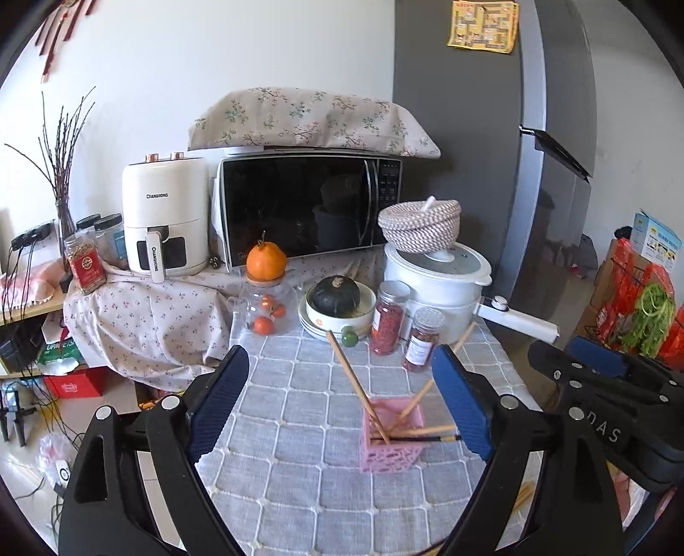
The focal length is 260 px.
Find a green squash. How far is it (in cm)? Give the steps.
Pixel: (336, 296)
Edges: (309, 291), (360, 300)
Apparent size = sqrt((360 - 309)^2 + (300 - 291)^2) = 52 px
Actual size ≈ 11.0 cm
Depth = focal length * actual size / apparent size = 260 * 11.0 / 52 = 55.0 cm
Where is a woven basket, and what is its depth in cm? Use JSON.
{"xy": [414, 230], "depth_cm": 48.9}
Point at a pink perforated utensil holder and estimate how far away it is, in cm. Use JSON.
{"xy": [397, 456], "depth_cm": 27.2}
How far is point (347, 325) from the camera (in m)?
0.51
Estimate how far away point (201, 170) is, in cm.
52.9
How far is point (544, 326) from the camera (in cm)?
43.6
